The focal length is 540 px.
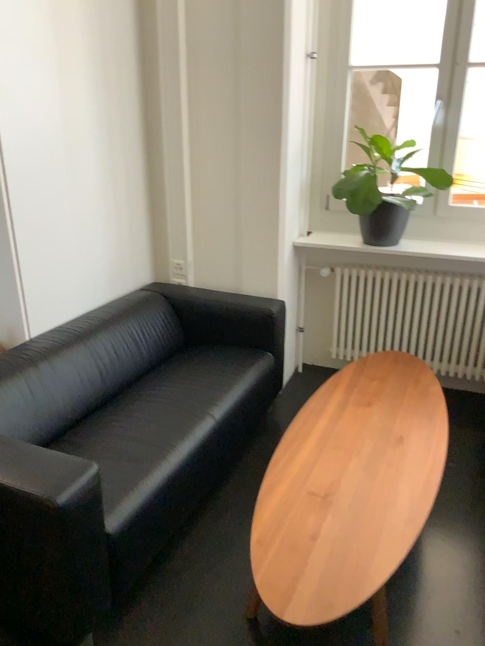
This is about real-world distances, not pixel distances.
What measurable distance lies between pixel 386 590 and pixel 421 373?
105 cm

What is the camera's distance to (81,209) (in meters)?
2.62

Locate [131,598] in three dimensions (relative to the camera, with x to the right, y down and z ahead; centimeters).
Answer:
(-38, 98, 186)

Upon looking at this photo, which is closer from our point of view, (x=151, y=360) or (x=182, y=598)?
(x=182, y=598)

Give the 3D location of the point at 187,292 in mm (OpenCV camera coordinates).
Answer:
(-300, -128, 2951)

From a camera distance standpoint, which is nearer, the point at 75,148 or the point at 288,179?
the point at 75,148

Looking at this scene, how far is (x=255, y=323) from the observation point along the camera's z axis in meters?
2.83

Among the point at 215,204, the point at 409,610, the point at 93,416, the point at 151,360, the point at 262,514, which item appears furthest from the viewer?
the point at 215,204

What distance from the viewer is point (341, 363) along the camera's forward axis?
11.4 feet

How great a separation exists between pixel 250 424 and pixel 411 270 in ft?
4.15

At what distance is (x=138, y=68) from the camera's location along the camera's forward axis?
2.82 meters

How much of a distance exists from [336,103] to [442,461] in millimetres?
2145

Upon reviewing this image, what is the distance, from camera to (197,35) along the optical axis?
2.72 m

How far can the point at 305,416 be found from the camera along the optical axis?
222 cm

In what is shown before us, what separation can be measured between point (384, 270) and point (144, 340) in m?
1.43

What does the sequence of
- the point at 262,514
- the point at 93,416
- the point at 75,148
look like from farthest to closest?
the point at 75,148 → the point at 93,416 → the point at 262,514

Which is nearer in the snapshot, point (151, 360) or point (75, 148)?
point (75, 148)

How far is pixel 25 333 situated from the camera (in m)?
2.36

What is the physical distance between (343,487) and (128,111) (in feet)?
7.23

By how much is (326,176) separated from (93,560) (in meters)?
2.53

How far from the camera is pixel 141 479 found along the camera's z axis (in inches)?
71.0

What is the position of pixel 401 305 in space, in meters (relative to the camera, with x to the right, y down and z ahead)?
(0.94, -0.06, 3.14)

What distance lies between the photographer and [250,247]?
2990 millimetres
